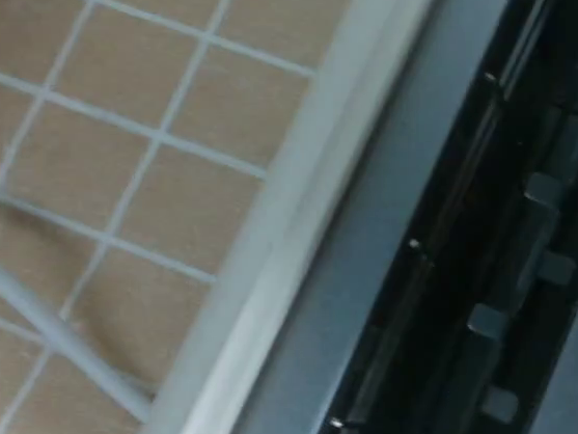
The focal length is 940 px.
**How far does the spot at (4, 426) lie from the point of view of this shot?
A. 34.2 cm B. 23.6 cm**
A

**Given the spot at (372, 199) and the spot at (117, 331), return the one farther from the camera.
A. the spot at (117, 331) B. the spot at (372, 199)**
A

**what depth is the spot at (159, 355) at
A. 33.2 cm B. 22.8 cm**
A

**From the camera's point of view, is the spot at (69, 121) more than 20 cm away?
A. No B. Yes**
B

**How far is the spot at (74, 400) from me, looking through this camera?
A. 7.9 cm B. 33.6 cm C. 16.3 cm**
B

